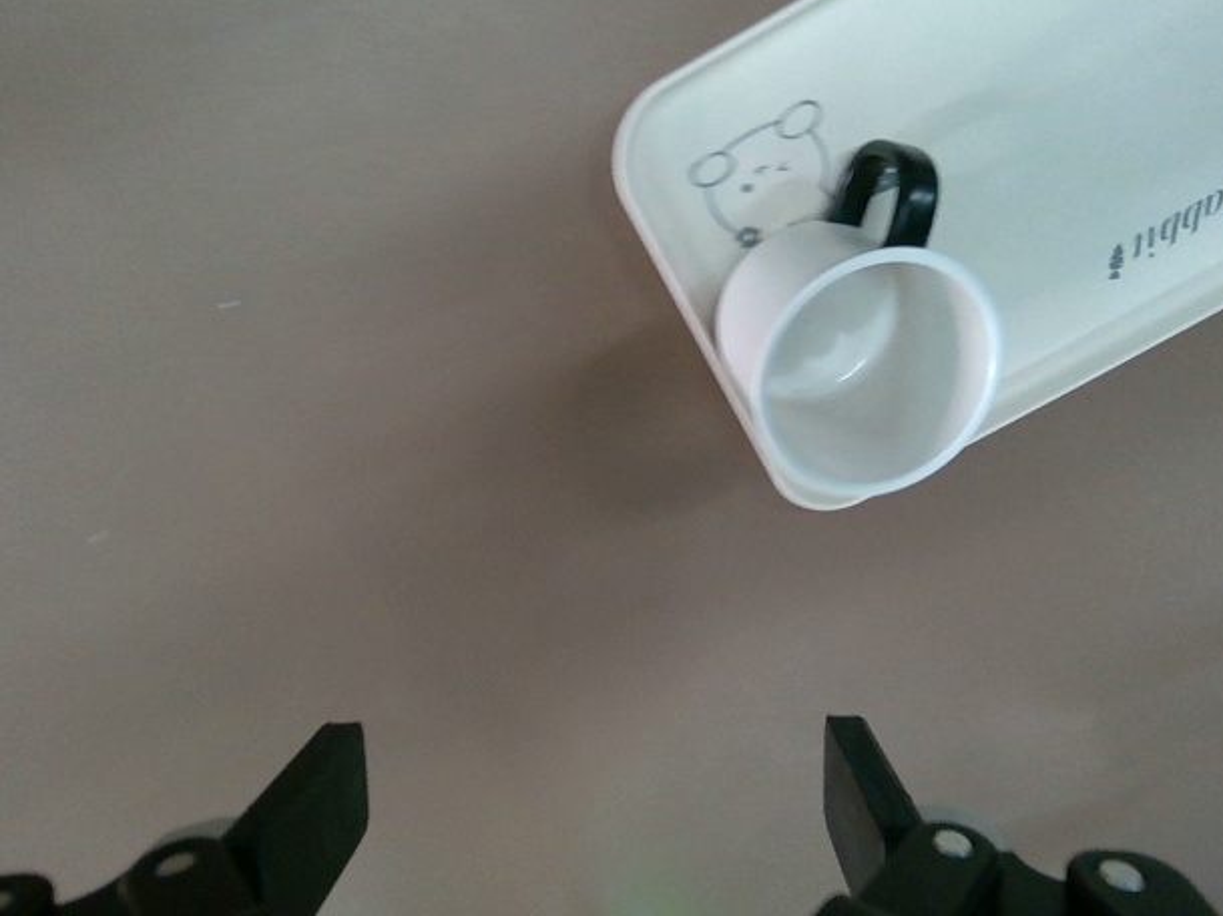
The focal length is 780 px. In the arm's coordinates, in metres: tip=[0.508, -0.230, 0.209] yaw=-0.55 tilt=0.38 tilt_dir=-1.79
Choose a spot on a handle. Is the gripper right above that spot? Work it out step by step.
Handle: pixel (876, 157)
Where the gripper would land: (563, 378)
Error right in the image ≈ 0.127 m
Error up in the image ≈ 0.094 m
Image right, in the arm's axes = (cos(yaw), sin(yaw)) = (cos(-0.55), sin(-0.55)) = (0.853, -0.523)
Image up, in the arm's axes = (-sin(yaw), cos(yaw)) = (0.523, 0.853)
Move = error right · image right + error up · image up = 0.127 · (0.853, -0.523) + 0.094 · (0.523, 0.853) = (0.157, 0.014) m
Target = tip + move = (0.508, -0.230) + (0.157, 0.014) = (0.665, -0.216) m
Distance to move = √(0.157² + 0.014²) = 0.158 m
Lined up (within 0.02 m)? 0.158 ≥ 0.02, so no
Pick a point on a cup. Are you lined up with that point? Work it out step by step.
Cup: pixel (858, 342)
Where the gripper would land: (563, 378)
Error right in the image ≈ 0.139 m
Error up in the image ≈ 0.008 m
Image right, in the arm's axes = (cos(yaw), sin(yaw)) = (cos(-0.55), sin(-0.55)) = (0.853, -0.523)
Image up, in the arm's axes = (-sin(yaw), cos(yaw)) = (0.523, 0.853)
Move = error right · image right + error up · image up = 0.139 · (0.853, -0.523) + 0.008 · (0.523, 0.853) = (0.123, -0.066) m
Target = tip + move = (0.508, -0.230) + (0.123, -0.066) = (0.631, -0.296) m
Distance to move = √(0.123² + (-0.066)²) = 0.140 m
Lined up (within 0.02 m)? 0.140 ≥ 0.02, so no
